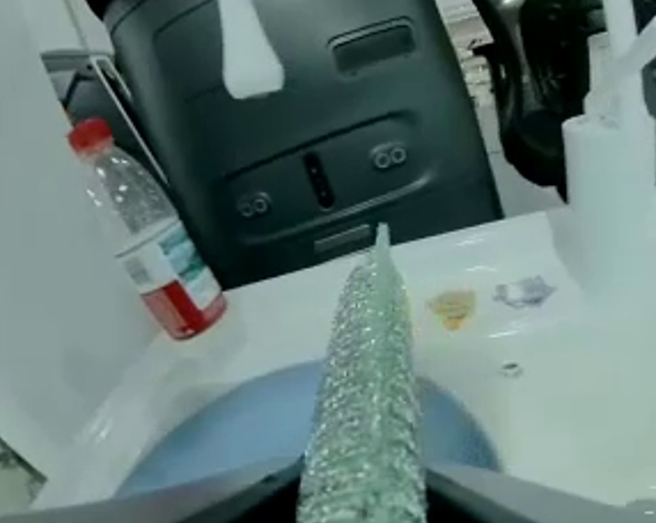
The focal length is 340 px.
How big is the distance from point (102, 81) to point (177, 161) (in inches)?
18.32

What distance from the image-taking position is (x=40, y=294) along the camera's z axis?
0.297 metres

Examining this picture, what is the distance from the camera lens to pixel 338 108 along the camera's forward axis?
492 mm

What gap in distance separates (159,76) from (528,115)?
702 millimetres

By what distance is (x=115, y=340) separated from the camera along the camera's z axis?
0.366 meters

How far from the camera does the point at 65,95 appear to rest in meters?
0.638

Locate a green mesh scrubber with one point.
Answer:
[363, 407]

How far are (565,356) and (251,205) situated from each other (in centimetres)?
49.9

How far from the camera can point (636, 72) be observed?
0.137 m

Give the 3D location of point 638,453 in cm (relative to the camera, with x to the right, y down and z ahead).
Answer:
(15.5, 9.5, 11.9)

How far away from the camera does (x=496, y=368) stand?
0.649 feet

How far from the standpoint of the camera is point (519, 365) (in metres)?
0.192

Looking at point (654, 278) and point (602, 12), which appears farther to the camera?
point (602, 12)

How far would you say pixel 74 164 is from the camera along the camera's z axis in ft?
1.204

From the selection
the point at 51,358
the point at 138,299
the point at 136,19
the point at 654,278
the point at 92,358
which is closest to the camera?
the point at 654,278

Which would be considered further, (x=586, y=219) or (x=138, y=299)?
(x=138, y=299)

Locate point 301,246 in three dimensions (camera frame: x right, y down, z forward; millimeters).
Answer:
(-45, -26, 588)

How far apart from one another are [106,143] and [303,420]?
0.838 feet
